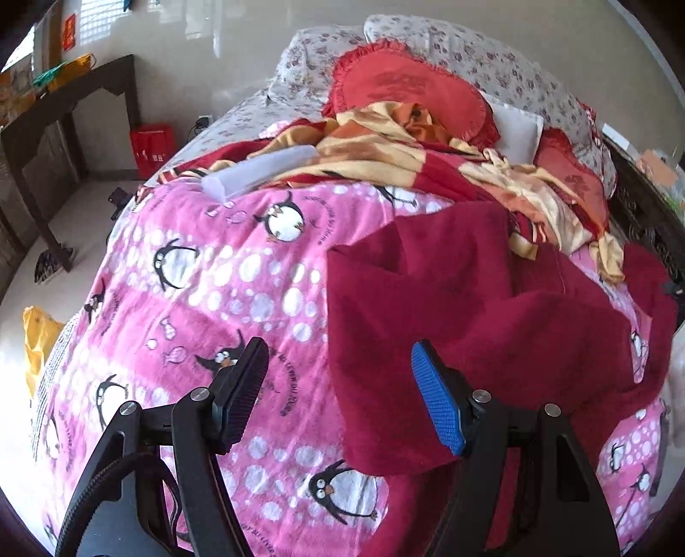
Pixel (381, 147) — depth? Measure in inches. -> approximately 10.9 in
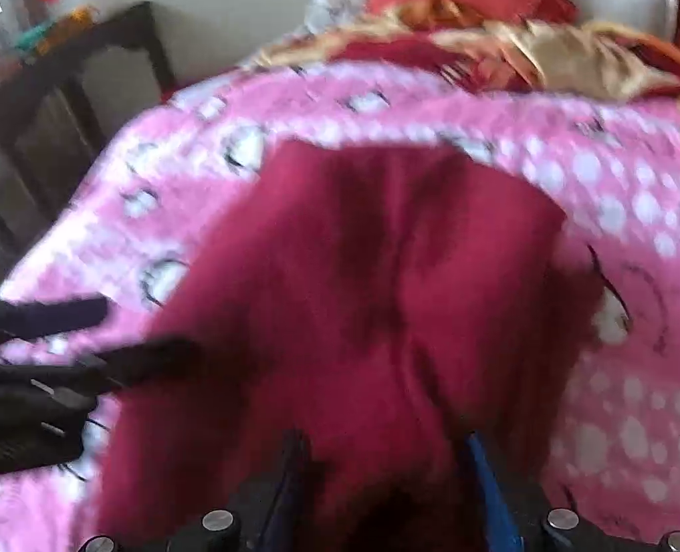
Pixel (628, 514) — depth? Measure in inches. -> approximately 4.8 in
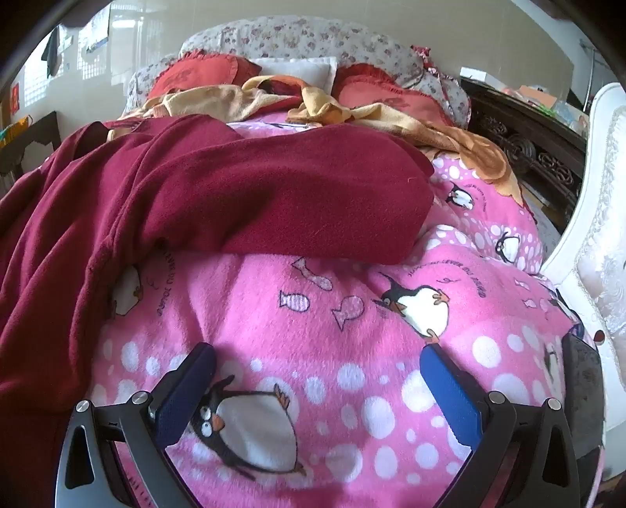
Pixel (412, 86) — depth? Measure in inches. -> approximately 23.7 in
